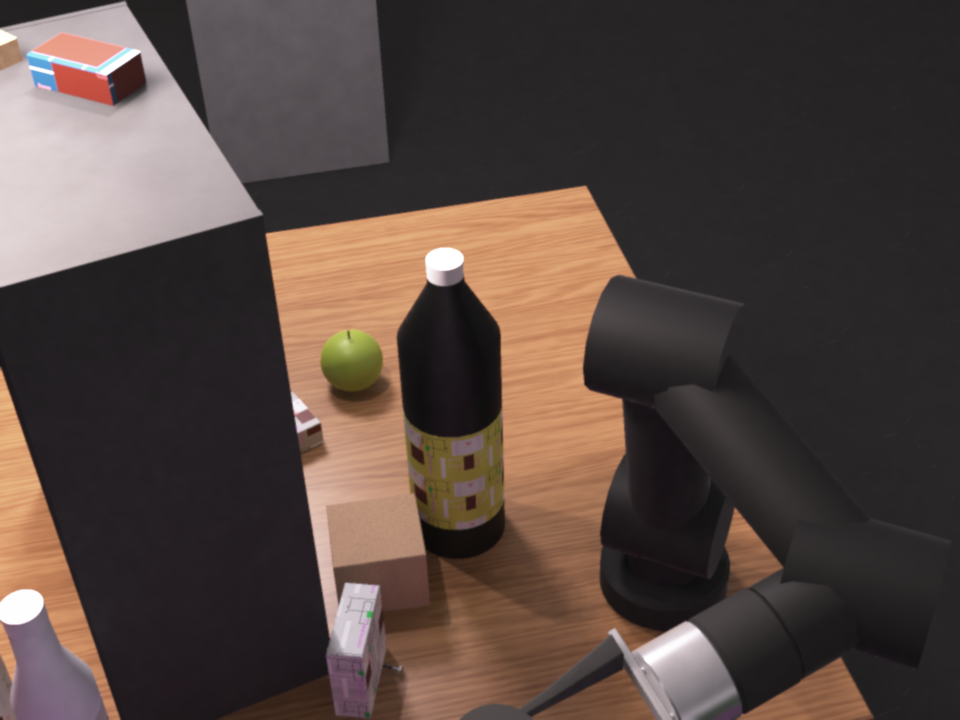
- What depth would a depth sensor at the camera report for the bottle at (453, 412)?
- About 111.8 centimetres
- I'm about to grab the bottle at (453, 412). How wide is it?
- About 8.5 centimetres
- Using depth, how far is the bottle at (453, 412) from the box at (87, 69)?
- About 39.9 centimetres
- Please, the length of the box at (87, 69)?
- About 8.6 centimetres
